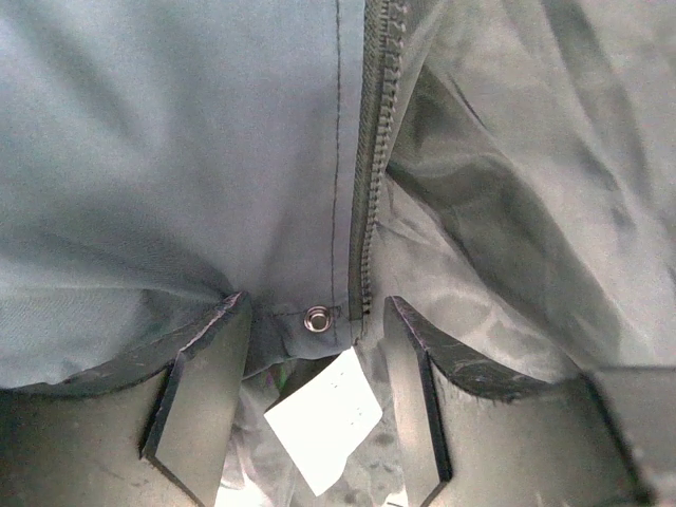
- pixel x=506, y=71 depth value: 12.5 cm
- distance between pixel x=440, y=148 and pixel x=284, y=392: 10.5 cm
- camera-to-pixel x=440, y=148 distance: 13.5 cm
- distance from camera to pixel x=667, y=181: 14.1 cm
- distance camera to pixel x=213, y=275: 13.7 cm
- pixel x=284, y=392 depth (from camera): 15.8 cm
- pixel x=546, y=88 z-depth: 12.8 cm
